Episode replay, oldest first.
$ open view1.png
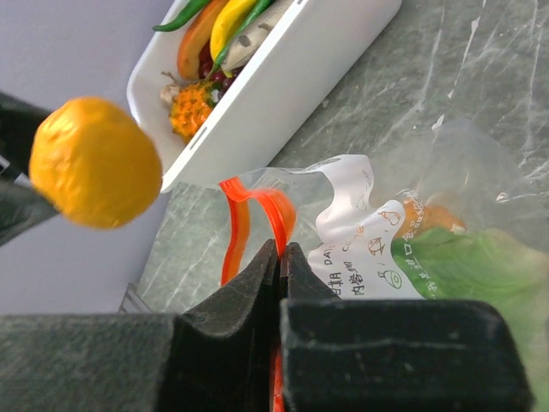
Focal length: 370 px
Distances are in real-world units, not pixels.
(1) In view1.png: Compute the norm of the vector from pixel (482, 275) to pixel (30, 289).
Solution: approx. 72.0 cm
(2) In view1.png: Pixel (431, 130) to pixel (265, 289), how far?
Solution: approx. 36.7 cm
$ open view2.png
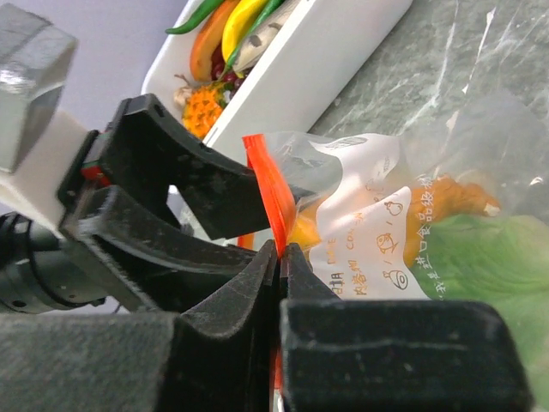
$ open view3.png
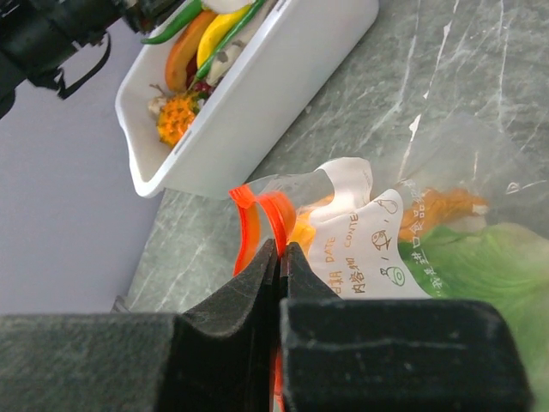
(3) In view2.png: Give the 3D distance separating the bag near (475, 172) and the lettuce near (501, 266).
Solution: approx. 11.8 cm
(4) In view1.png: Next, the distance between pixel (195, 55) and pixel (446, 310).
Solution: approx. 70.2 cm
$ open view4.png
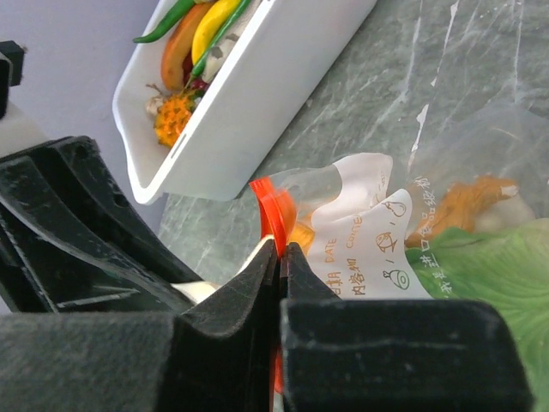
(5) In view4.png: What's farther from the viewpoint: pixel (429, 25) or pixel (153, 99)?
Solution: pixel (153, 99)
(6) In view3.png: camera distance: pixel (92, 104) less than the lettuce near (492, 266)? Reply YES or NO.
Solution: NO
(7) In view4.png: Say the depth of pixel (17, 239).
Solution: approx. 18.4 cm
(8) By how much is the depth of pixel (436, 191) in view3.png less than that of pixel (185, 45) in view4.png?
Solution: 27.6 cm
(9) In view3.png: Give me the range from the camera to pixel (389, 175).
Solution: approx. 41.7 cm
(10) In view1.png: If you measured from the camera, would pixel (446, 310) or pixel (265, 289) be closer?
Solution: pixel (446, 310)
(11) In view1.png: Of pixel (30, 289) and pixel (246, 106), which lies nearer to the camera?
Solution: pixel (246, 106)
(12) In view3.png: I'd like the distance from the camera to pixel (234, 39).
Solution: approx. 54.1 cm
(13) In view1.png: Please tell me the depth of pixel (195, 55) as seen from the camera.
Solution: approx. 66.0 cm
